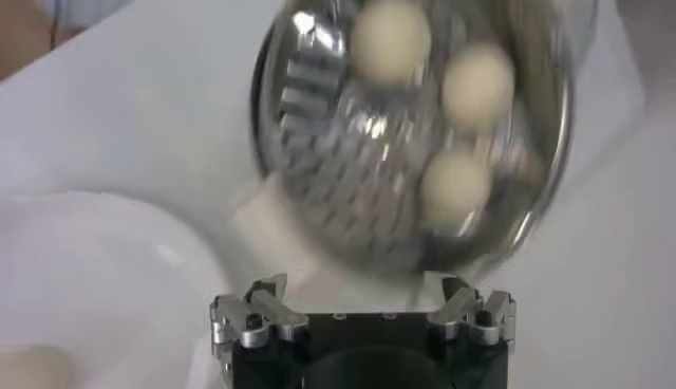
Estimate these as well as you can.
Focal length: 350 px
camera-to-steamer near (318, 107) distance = 31.9 cm
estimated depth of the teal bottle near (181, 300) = Not found
